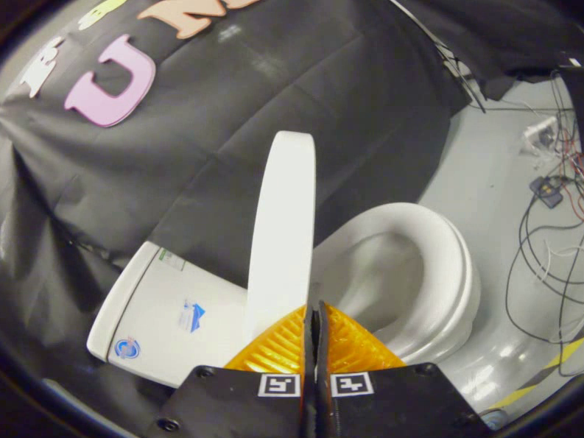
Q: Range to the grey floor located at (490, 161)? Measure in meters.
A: 0.634 m
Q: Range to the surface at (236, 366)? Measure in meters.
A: 0.080 m
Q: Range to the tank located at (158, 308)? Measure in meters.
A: 0.356 m
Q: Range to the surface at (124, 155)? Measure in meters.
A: 0.556 m
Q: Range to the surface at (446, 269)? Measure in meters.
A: 0.230 m
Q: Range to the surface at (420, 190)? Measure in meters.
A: 0.810 m
